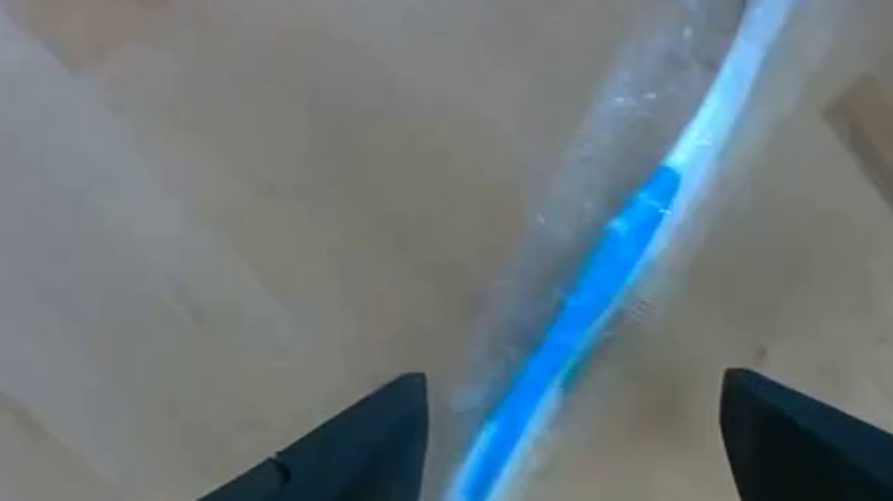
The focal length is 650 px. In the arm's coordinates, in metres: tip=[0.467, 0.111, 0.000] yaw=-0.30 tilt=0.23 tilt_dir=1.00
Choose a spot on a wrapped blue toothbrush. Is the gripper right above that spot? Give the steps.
Wrapped blue toothbrush: pixel (577, 321)
Where the gripper would land: (583, 395)
Gap right in the picture ≈ -0.002 m
Gap up in the picture ≈ 0.013 m
Picture right, in the arm's axes = (cos(yaw), sin(yaw)) = (cos(-0.30), sin(-0.30)) = (0.955, -0.296)
Picture up, in the arm's axes = (-sin(yaw), cos(yaw)) = (0.296, 0.955)
Move = gap right · picture right + gap up · picture up = -0.002 · (0.955, -0.296) + 0.013 · (0.296, 0.955) = (0.002, 0.013) m
New position = tip + move = (0.467, 0.111) + (0.002, 0.013) = (0.469, 0.124) m
Length of the move = √(0.002² + 0.013²) = 0.013 m
Lined up (within 0.02 m)? 0.013 < 0.02, so yes
